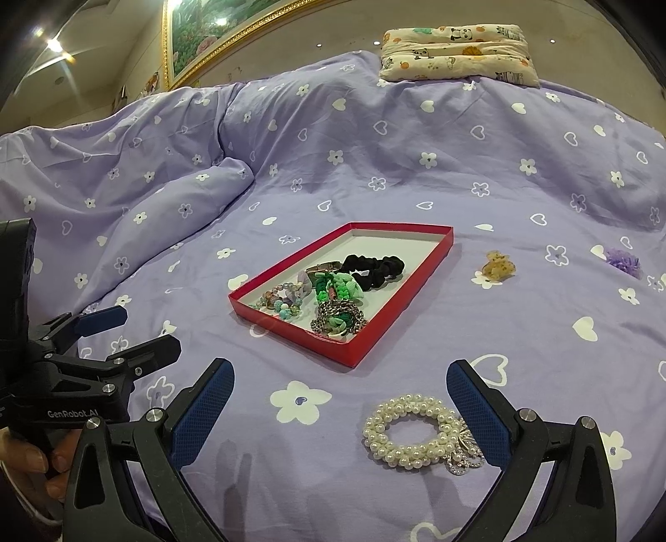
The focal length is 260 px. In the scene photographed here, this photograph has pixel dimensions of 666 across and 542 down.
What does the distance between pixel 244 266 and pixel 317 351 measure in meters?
0.279

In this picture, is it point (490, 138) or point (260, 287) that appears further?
point (490, 138)

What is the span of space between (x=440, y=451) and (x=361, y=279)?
223 millimetres

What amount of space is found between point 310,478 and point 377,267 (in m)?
0.269

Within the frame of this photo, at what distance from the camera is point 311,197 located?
64.5cm

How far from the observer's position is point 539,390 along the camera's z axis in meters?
0.145

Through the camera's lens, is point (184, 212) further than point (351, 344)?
Yes

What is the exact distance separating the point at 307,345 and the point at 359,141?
1.809 feet

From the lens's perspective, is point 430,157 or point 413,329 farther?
point 430,157

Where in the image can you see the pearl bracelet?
(414, 434)

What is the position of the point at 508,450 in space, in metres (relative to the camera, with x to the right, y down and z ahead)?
(0.052, 0.050, 0.053)

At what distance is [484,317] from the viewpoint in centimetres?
23.5

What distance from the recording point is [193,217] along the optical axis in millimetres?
654

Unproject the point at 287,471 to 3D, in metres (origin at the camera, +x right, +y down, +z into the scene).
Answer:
(-0.032, 0.115, 0.128)

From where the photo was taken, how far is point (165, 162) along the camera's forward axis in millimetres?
679

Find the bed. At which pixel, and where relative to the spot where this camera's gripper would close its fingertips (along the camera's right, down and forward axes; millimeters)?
(416, 125), offset (192, -431, 391)

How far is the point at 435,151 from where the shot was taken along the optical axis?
519 mm

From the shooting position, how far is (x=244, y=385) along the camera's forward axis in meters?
0.195

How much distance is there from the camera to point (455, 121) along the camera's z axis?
1.581ft
